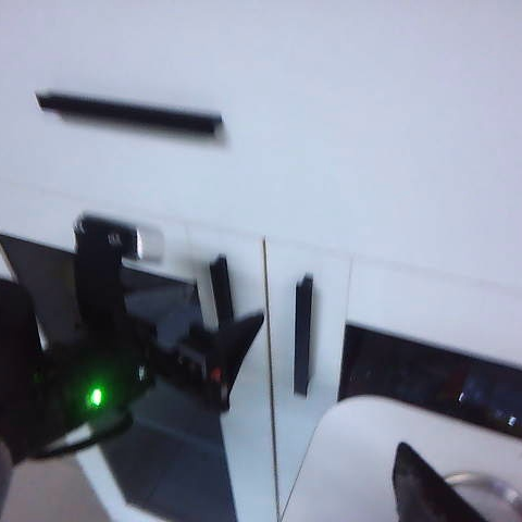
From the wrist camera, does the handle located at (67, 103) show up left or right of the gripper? My answer: left.
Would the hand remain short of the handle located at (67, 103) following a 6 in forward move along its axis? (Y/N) Y
